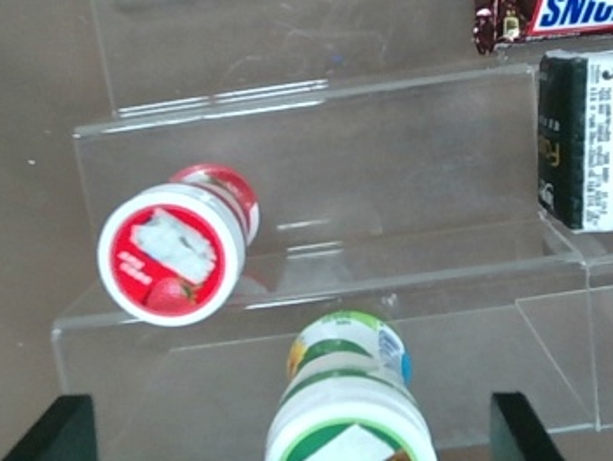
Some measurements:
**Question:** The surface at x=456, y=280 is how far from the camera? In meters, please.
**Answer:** Approximately 0.286 meters

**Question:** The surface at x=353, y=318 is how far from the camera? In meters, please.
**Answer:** Approximately 0.281 meters

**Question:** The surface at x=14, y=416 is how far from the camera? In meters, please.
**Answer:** Approximately 0.476 meters

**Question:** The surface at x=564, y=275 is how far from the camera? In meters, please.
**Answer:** Approximately 0.283 meters

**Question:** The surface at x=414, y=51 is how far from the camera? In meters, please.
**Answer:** Approximately 0.404 meters

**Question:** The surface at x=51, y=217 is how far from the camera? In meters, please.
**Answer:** Approximately 0.442 meters

